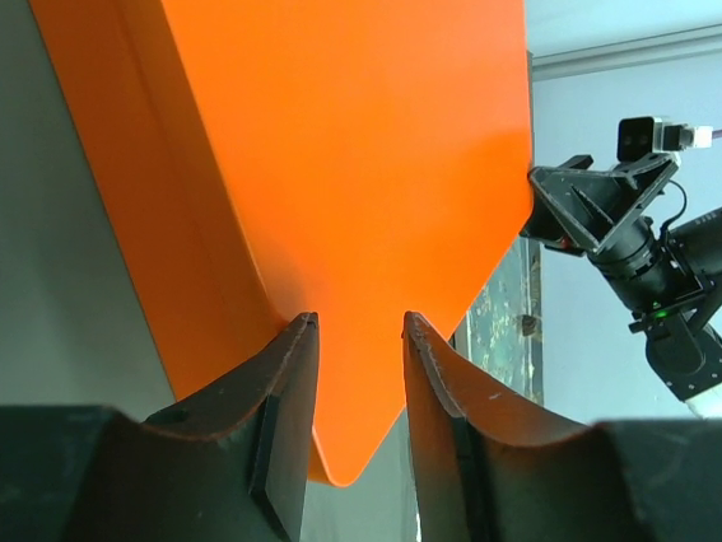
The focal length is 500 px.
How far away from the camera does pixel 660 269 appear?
1.456ft

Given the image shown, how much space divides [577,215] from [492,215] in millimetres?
131

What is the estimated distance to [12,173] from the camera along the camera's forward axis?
0.477 ft

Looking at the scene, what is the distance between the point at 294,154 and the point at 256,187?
0.020 meters

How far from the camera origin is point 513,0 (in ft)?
1.069

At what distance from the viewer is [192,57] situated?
117mm

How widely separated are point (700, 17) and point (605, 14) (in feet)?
0.463

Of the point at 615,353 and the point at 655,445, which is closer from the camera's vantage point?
the point at 655,445

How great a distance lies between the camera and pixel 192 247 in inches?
5.75

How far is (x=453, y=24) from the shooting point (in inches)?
9.71

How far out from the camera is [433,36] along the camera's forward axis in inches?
8.93

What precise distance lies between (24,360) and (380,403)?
120 mm

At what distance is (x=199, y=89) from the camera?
11.8 centimetres

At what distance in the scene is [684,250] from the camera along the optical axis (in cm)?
43.5

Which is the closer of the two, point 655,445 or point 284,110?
point 655,445

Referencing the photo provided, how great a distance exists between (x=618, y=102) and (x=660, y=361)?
0.430 meters

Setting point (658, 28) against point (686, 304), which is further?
point (658, 28)

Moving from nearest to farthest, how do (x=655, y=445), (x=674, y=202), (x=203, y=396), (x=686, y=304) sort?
(x=655, y=445) → (x=203, y=396) → (x=686, y=304) → (x=674, y=202)

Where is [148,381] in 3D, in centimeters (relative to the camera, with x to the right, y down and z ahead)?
(-8.1, 4.2, 18.9)

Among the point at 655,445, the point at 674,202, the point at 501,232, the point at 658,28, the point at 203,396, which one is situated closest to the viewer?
the point at 655,445

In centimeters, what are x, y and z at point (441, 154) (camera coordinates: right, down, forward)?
(3.8, -5.6, 23.8)

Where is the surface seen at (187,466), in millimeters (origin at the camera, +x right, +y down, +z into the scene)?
(-16, 18, 47)

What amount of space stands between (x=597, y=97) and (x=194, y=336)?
0.741 metres
